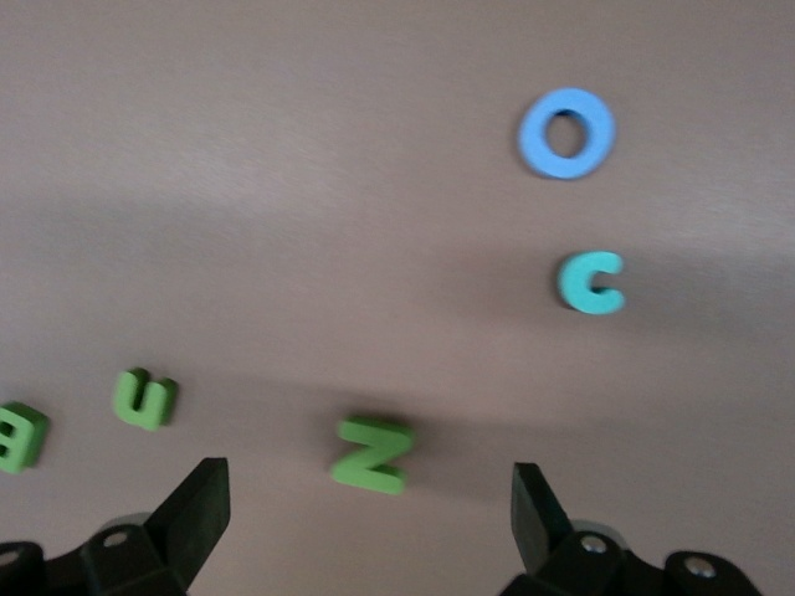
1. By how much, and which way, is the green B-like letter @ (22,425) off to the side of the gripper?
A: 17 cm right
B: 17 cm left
B
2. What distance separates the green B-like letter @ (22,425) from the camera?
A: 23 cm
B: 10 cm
A
